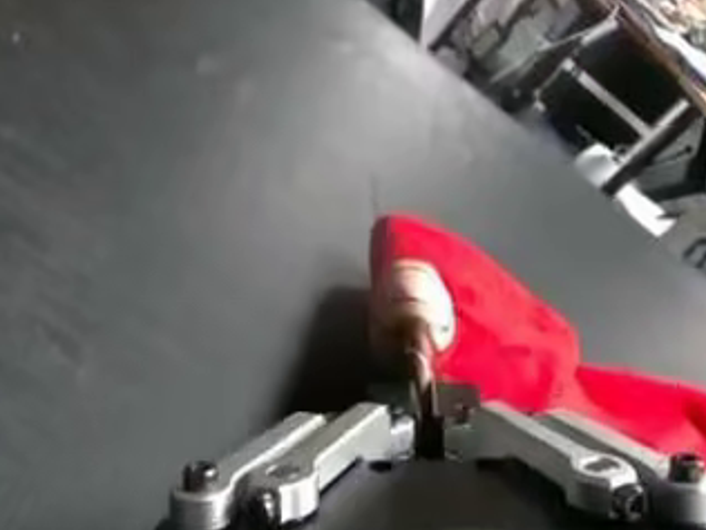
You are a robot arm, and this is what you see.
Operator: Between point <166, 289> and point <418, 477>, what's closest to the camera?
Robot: point <418, 477>
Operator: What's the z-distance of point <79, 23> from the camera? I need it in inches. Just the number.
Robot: 11.3
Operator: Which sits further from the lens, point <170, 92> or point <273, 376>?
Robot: point <170, 92>
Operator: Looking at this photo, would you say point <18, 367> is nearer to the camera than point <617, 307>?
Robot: Yes.
